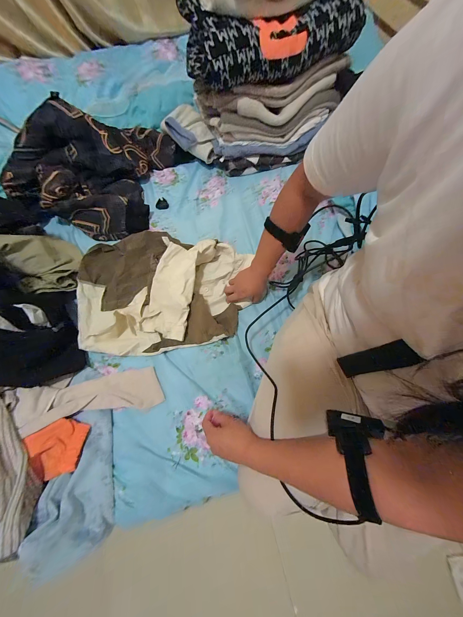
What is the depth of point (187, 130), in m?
0.686
